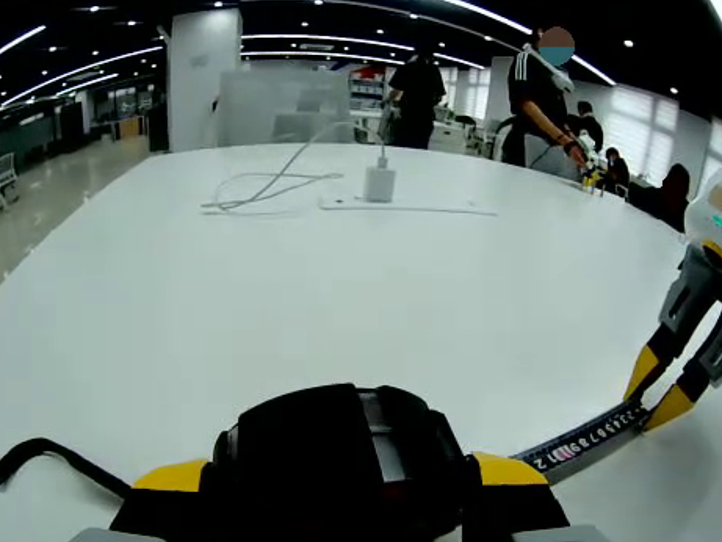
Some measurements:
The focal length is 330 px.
What's the distance from my viewpoint to point (533, 295) in mm? No need to be exact. Don't use digits. three hundred fifteen millimetres
What's the camera depth reading for point (414, 162) in mm? No need to be exact. Don't use digits. eight hundred sixty-one millimetres
How far does point (96, 121) lie from the point of view of this shot in mm? No need to be exact. Don't use digits. three thousand seven hundred nine millimetres
How much distance separates the camera from point (437, 257) in mm? No need to be exact. Don't use digits. three hundred sixty-one millimetres
Point (254, 207) closer than 800 millimetres to the lens? (yes/no) yes
How far does the camera sit from point (224, 390) in mm? No need to be exact. Don't use digits. one hundred seventy-eight millimetres
Distance, point (533, 295) to point (96, 121) in mm? No need to be exact. Don't use digits. six thousand one hundred fifty-eight millimetres
depth of point (249, 359)
Give it in mm. No need to be exact. Don't use digits. two hundred three millimetres
